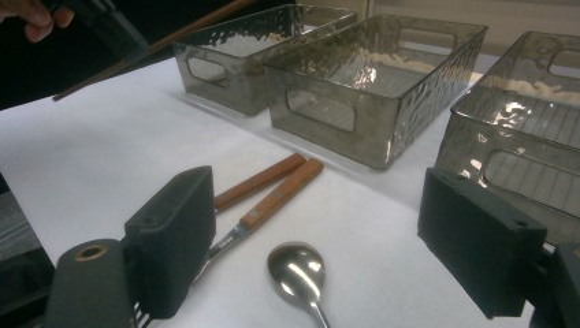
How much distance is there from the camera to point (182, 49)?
398mm

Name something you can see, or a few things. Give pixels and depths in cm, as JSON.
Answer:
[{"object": "spoon", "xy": [297, 269], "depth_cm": 20.2}, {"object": "chopstick", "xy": [157, 47], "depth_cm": 29.5}]

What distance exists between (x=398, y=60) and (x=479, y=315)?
399 mm

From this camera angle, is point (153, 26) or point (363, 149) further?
point (153, 26)

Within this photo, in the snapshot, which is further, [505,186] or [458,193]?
[505,186]

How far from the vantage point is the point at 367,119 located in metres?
0.26

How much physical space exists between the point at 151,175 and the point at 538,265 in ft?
0.99

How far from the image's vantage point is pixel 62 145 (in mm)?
350

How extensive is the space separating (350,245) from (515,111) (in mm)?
294

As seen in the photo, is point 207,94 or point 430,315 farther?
point 207,94

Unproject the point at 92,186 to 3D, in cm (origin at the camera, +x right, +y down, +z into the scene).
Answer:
(-19.4, 2.2, 29.0)

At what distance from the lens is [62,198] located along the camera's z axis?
0.914 ft

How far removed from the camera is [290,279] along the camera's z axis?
19.7 cm

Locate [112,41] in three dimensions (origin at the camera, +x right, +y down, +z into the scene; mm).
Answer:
(-157, -109, 263)

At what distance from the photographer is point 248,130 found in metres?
0.36

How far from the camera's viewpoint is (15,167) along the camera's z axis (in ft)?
1.05

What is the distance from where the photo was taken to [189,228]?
7.5cm

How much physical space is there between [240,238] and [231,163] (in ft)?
0.34
